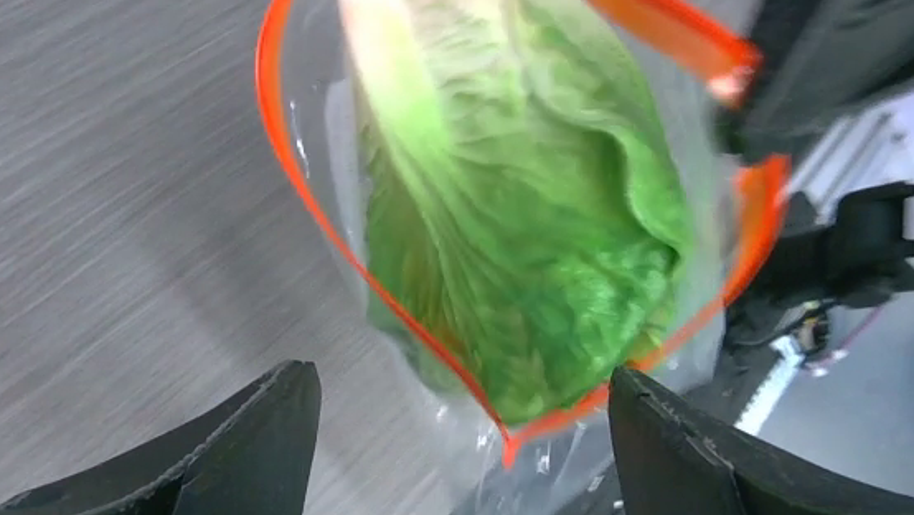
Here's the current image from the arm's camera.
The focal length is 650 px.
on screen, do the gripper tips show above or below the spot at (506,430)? above
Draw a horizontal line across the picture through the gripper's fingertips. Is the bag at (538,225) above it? yes
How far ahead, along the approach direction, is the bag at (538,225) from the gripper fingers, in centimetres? 4.7 cm
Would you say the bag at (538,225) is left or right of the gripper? right
